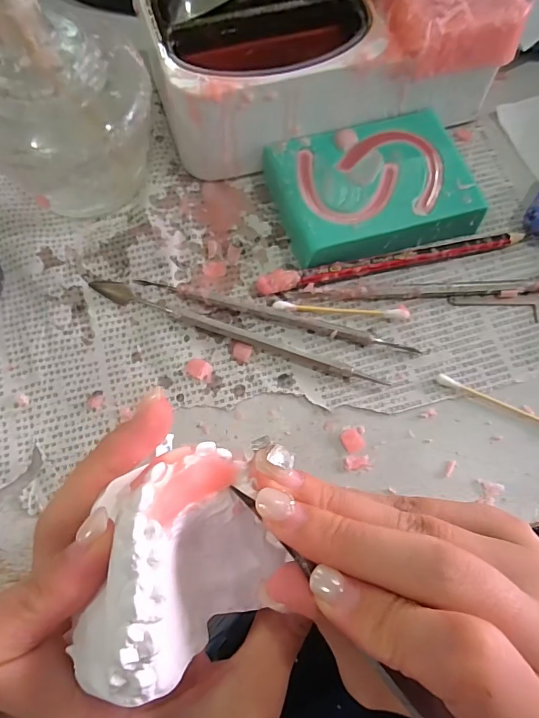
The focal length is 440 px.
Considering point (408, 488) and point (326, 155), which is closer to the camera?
point (408, 488)

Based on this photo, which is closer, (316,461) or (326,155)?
(316,461)

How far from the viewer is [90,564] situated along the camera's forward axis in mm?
104

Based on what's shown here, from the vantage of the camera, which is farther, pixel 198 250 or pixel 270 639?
pixel 198 250

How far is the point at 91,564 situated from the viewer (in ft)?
0.343

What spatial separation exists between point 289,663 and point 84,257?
22.8cm

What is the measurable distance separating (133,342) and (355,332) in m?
0.118

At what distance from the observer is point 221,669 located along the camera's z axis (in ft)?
0.422

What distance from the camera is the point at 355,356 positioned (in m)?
0.236

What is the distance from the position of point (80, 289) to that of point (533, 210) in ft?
0.846

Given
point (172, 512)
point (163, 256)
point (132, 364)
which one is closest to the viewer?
point (172, 512)

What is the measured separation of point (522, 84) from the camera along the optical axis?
0.331 meters

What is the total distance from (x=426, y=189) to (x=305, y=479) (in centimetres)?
19.4

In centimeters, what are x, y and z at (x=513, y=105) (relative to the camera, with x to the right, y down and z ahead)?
(16.1, -16.1, 31.7)

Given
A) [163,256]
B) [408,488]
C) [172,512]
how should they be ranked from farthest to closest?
[163,256], [408,488], [172,512]

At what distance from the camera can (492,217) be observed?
0.279 meters

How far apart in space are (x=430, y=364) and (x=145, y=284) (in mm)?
161

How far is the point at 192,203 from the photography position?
0.275 metres

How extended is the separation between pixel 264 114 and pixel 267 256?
71 mm

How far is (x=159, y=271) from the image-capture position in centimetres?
25.3

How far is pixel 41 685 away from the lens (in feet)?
0.328

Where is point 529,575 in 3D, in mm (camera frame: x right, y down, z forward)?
(78, 65, 120)

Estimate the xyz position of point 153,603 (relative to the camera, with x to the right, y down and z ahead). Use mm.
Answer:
(-28, 61, 98)
